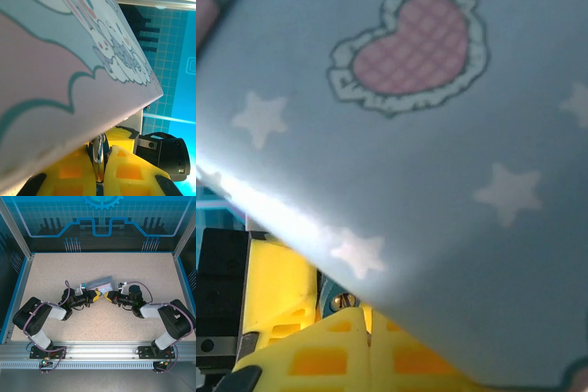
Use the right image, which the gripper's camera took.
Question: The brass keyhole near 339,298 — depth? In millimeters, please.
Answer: 113

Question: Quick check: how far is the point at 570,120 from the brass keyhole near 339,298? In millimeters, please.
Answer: 88

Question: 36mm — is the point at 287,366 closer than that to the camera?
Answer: No

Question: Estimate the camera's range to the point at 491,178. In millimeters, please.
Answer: 49

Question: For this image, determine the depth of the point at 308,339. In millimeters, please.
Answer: 72

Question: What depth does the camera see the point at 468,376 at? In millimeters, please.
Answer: 61

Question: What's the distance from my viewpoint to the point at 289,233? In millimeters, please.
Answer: 57

